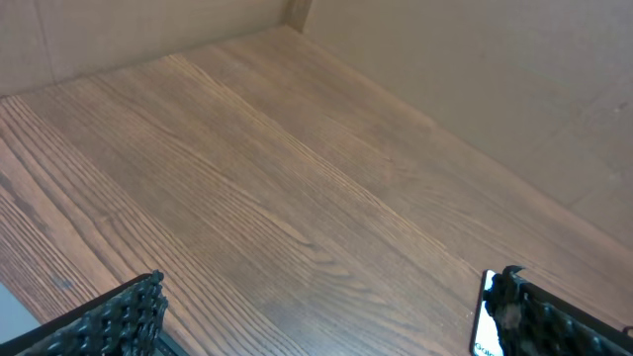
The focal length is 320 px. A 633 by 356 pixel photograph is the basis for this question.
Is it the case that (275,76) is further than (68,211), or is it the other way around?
(275,76)

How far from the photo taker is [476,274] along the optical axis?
52.0 cm

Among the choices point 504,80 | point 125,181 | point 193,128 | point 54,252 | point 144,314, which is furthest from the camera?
point 504,80

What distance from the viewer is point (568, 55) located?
62.7 centimetres

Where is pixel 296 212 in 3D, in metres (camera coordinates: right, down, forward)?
(-0.032, 0.050, 0.482)

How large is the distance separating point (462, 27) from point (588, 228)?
0.54 meters

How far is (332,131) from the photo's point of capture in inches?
25.53

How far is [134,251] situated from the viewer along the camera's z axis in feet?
1.20

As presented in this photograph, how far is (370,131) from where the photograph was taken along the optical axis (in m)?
0.69

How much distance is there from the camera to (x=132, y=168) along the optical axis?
1.437 ft

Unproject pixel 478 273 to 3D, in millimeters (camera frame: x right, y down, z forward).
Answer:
(263, 155, 522)

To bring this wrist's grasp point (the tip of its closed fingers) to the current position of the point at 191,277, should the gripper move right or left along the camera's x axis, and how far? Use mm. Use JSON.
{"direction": "left", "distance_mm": 144}

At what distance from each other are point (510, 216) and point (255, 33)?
73.4 centimetres

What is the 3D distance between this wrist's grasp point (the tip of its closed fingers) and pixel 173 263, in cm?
33.1

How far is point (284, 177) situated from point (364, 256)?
6.94 inches

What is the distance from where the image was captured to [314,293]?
40.8cm

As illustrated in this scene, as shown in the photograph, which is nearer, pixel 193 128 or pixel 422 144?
pixel 193 128

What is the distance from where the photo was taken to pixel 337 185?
550mm

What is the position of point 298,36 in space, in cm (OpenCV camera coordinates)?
(-5.3, -39.6, 88.9)

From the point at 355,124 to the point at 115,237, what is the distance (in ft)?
1.60

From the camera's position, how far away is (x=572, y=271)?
0.61m

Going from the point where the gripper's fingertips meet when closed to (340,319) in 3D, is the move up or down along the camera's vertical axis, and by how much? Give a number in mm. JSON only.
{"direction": "down", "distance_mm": 140}

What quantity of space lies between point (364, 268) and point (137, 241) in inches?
11.57

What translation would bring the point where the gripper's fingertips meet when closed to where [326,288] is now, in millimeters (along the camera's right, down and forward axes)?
(13, 109, 322)

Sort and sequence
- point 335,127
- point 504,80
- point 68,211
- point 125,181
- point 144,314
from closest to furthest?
point 144,314 < point 68,211 < point 125,181 < point 335,127 < point 504,80

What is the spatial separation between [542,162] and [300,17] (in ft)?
2.35

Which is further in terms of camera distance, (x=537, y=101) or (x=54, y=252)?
(x=537, y=101)
